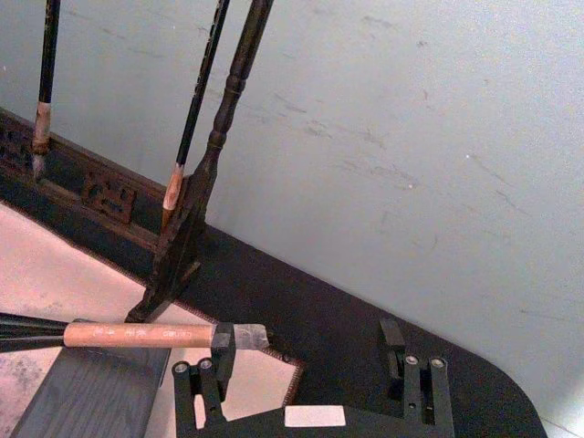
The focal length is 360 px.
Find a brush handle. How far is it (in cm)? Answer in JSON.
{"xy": [79, 333], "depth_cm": 20.3}
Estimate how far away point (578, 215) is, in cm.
35.9
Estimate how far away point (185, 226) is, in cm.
27.9
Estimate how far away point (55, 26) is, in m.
0.252
